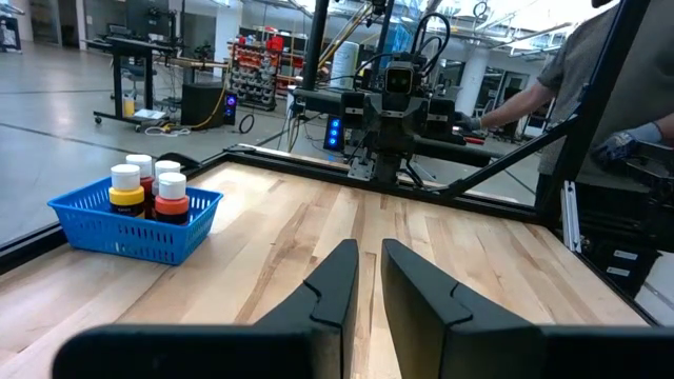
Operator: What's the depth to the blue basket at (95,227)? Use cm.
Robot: 36.2 cm
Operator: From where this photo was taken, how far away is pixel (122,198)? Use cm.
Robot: 36.4 cm
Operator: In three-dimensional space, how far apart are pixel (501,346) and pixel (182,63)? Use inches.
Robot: 202.9 in
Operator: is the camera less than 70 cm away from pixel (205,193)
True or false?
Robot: true
